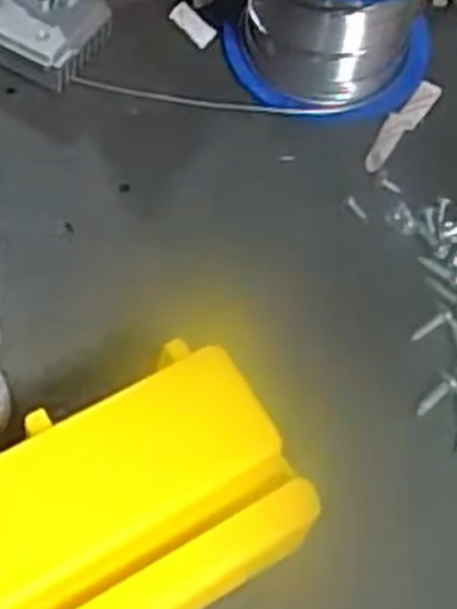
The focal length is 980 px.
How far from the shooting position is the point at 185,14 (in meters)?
0.313

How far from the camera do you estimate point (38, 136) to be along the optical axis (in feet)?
0.942

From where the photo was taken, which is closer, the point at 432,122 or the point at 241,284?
the point at 241,284

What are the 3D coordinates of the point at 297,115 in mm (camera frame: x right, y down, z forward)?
(22, -59, 302)

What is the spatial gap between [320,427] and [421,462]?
0.089 ft

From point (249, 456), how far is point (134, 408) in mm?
26

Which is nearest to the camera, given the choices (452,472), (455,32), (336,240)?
(452,472)

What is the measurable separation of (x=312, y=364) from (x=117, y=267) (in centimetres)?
6.0

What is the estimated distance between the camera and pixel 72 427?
0.668 ft

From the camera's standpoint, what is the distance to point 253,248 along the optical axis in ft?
0.915

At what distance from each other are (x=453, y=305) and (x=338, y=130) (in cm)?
6.6

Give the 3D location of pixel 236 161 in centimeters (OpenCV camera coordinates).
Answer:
(0.2, -4.3, 29.3)

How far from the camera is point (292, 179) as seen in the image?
291 millimetres

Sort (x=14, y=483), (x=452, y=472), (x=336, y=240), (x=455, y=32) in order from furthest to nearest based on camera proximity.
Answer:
1. (x=455, y=32)
2. (x=336, y=240)
3. (x=452, y=472)
4. (x=14, y=483)

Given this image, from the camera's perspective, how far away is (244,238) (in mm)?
280

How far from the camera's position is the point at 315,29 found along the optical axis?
0.277 meters

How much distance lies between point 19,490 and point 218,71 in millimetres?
160

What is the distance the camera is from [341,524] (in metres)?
0.246

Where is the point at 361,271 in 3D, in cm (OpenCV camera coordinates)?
(3.8, -1.0, 28.1)

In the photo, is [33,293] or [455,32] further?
[455,32]

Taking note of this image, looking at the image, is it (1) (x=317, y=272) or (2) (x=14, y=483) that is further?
(1) (x=317, y=272)

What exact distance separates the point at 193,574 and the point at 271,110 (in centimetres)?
15.5

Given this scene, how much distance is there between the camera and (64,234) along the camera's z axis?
0.904 ft
